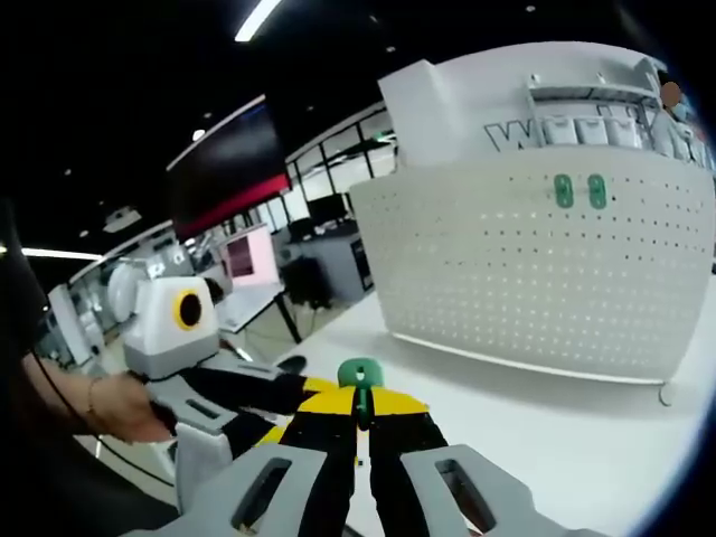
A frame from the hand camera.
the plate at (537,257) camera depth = 27.2 centimeters
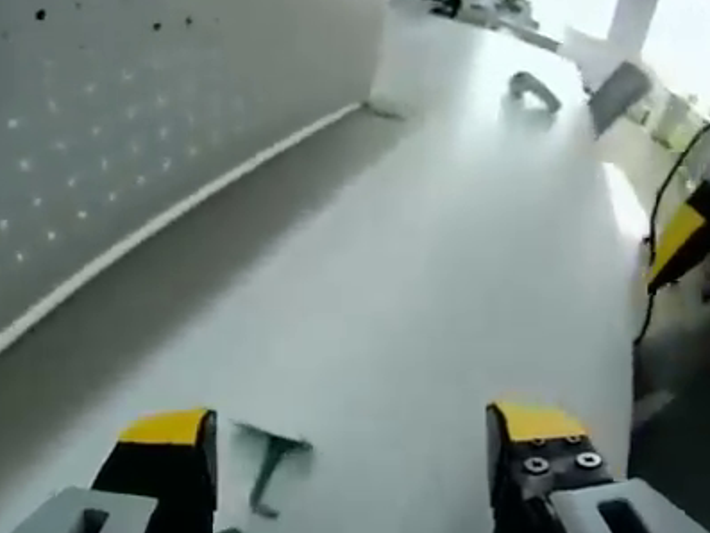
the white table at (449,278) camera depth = 28.2 centimeters
